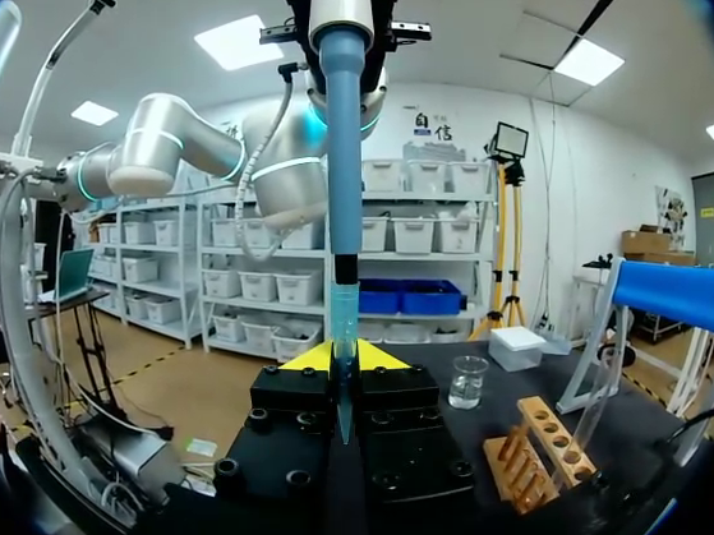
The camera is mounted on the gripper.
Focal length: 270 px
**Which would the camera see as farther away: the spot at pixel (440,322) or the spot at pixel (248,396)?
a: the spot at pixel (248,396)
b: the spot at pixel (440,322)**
b

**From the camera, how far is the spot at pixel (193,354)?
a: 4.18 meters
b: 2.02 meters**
b

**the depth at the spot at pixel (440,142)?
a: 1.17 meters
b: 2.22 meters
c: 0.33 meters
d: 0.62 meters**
b

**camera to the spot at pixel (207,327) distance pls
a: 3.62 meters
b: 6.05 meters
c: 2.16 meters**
c

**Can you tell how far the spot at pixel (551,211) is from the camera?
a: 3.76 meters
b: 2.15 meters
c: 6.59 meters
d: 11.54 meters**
b

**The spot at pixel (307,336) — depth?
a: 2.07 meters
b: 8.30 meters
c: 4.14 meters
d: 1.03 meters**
a

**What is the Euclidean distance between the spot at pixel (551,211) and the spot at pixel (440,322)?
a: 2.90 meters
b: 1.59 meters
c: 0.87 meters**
b

